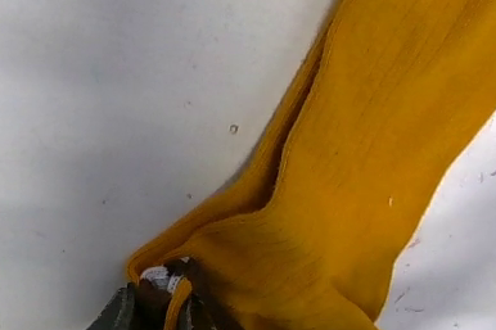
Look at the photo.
Is the closest approach of the TCP's axis to the mustard sock at (445, 17) within 50 millimeters? Reply YES or NO.
NO
